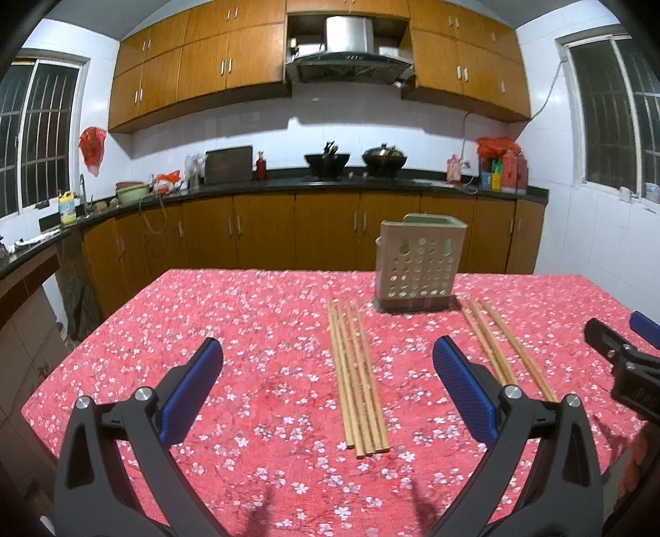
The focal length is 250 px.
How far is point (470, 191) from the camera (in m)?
1.40
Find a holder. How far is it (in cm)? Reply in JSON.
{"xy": [419, 264], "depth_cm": 35.7}
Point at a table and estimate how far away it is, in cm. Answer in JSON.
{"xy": [248, 331], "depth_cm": 33.9}
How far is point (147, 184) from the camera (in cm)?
171.1
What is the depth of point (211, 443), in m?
0.17
